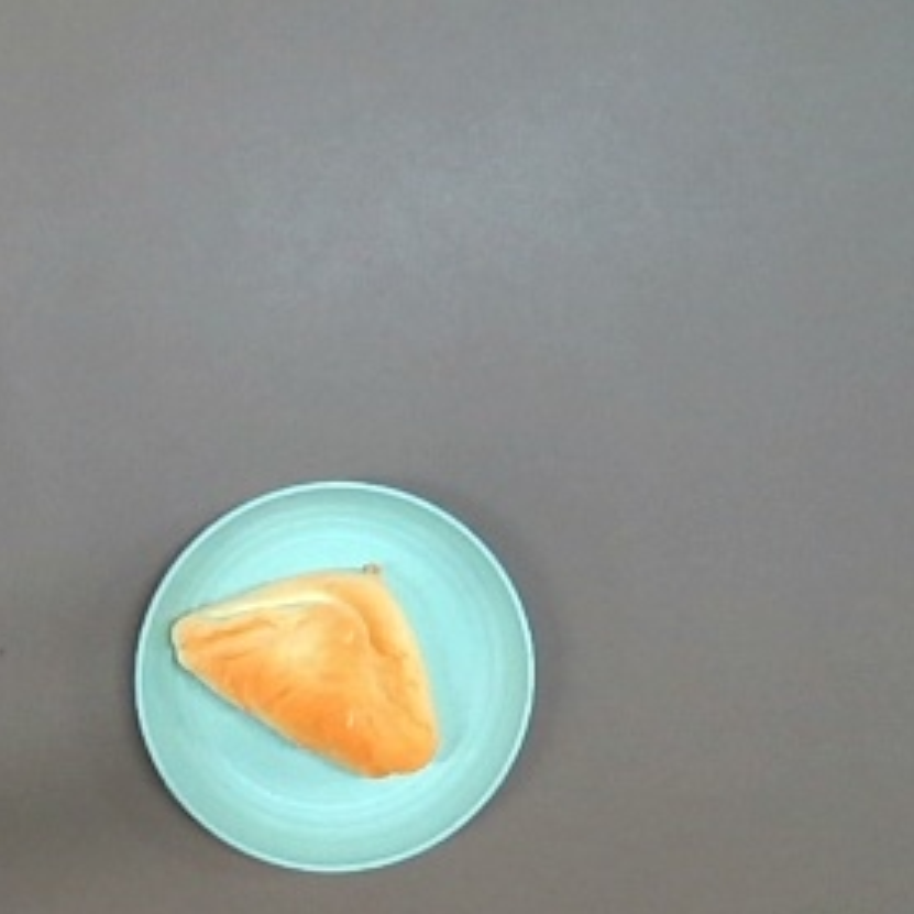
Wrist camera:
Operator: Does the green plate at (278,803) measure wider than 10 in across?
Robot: No
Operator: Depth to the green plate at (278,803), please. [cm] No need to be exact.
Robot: 65 cm
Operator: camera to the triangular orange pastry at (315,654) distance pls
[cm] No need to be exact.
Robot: 61 cm
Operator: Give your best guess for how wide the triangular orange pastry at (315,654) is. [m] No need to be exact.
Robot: 0.09 m
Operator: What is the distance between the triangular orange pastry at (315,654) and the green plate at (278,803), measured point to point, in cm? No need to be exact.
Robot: 9 cm
